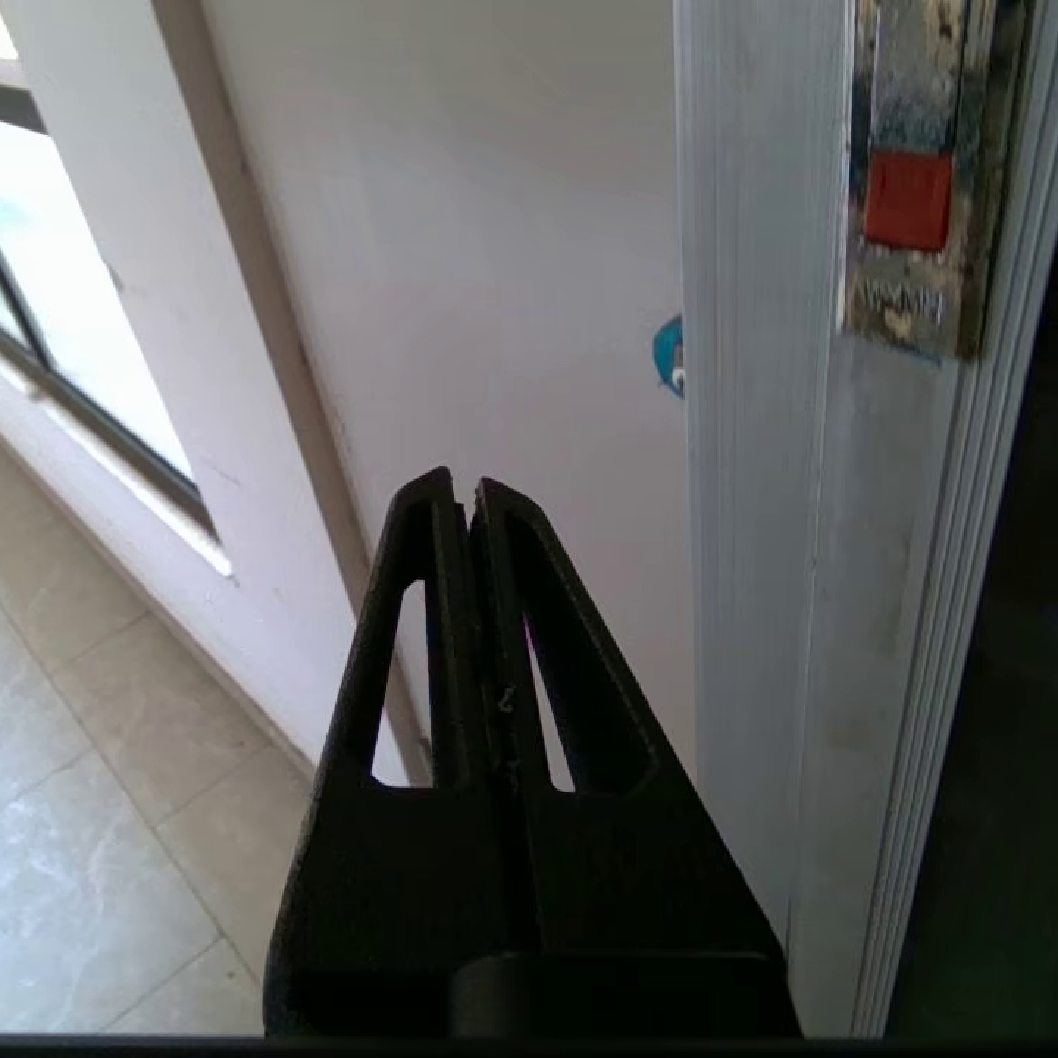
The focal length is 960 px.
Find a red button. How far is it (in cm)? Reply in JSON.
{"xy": [911, 197], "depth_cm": 15.2}
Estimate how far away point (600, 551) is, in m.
0.691
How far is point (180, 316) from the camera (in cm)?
109.3
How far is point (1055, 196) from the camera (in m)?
0.139
